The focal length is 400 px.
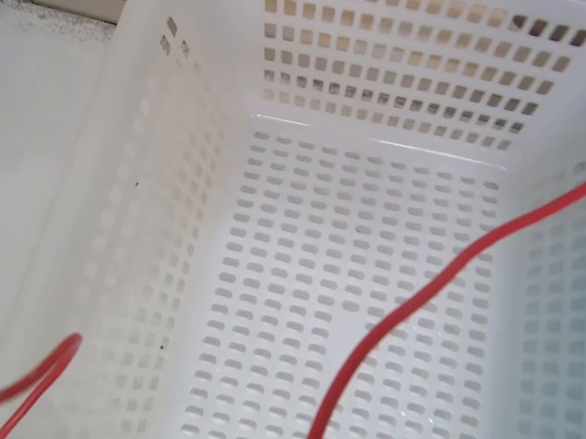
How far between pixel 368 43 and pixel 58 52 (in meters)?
0.227

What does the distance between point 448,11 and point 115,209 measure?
0.187m

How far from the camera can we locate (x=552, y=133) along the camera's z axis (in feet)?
0.786

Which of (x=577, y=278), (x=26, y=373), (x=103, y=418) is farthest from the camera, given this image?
(x=577, y=278)

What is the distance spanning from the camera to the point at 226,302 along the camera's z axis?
24.4 cm

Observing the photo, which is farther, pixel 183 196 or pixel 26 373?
pixel 183 196

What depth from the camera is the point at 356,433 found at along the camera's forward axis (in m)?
0.224

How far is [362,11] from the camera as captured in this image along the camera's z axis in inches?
8.60

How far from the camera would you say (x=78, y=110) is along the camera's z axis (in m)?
0.289

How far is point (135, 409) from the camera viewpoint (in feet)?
0.661

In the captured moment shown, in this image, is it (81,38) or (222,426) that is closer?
(222,426)

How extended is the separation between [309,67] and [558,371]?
20.8cm

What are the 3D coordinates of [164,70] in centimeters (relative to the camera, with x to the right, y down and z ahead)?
(-6.2, -6.6, 20.0)

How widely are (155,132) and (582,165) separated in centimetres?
22.4

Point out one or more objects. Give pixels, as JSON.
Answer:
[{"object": "red cable", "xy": [405, 315]}]

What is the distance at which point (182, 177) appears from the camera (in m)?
0.224

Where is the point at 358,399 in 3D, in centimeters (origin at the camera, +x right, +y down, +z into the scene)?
(3.8, 10.0, 22.9)

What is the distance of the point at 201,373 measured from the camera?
0.759 ft
